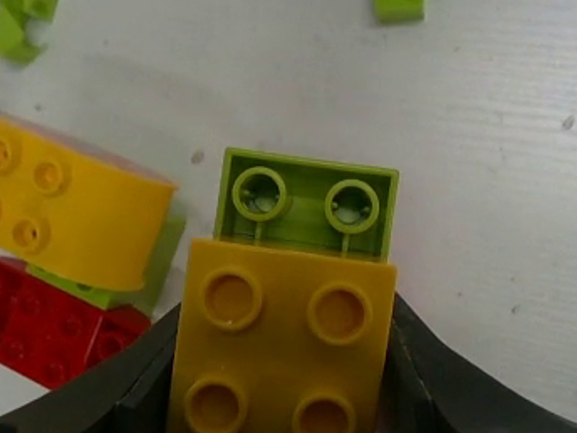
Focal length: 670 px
**Is the lime green brick at pixel x=309, y=203 farther from the camera than point x=218, y=123?**
no

**Of point x=431, y=430 and point x=535, y=333, is the latter farther from the camera?**
yes

**Checking: how far is point x=431, y=430 from point x=42, y=240? (in metres)**
0.127 meters

**am i right that point x=42, y=240 is further from camera than point x=223, y=69**
no

